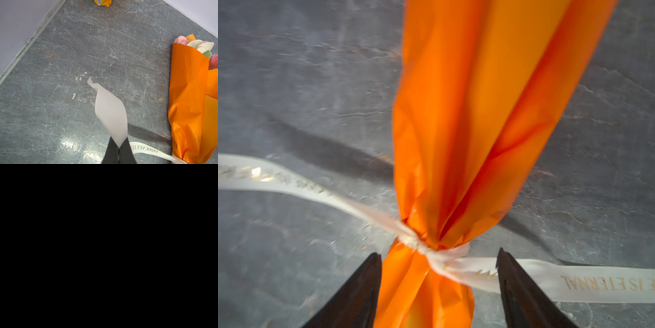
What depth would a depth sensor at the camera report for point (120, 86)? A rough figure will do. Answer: 285 mm
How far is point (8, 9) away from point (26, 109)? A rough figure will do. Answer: 209 mm
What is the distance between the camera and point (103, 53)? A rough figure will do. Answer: 295 mm
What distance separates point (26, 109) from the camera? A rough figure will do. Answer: 250 mm
